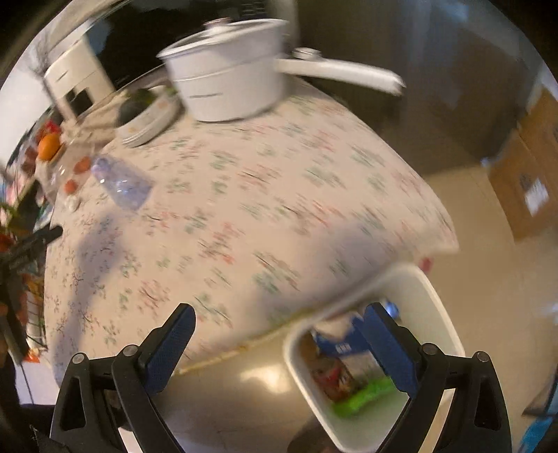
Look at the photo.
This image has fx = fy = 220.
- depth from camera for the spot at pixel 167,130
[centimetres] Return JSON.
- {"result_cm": 38.2}
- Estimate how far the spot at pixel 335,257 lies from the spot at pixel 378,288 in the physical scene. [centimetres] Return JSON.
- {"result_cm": 10.8}
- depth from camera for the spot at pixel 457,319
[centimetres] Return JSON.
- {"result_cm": 44.4}
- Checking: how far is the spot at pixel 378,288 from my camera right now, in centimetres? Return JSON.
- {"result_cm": 28.2}
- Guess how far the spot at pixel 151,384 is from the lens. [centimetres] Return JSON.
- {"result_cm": 5.7}
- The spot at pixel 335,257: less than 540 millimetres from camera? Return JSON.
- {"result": true}
